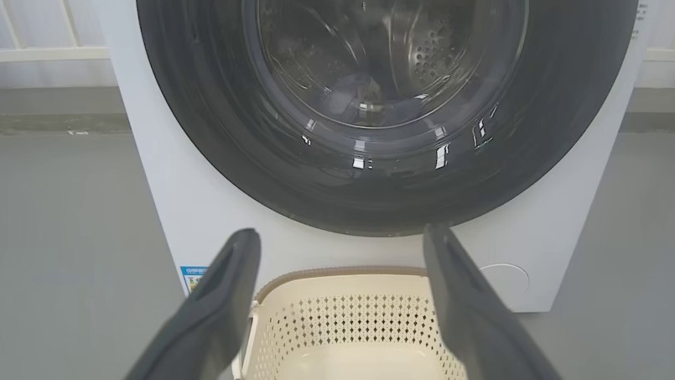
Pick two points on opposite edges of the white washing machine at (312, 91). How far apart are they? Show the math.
Actual span: about 57.9 cm
Edges: (122, 91), (630, 91)
Span in pixels = 630 - 122 = 508 px
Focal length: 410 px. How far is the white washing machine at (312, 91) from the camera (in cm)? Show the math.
Distance from the camera = focal length * actual span / span in pixels = 410 * 57.9 / 508 = 46.7 cm
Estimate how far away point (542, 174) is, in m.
0.465
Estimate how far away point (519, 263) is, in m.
0.597
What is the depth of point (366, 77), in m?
0.476
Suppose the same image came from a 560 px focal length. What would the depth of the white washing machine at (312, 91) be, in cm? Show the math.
Distance from the camera = focal length * actual span / span in pixels = 560 * 57.9 / 508 = 63.8 cm
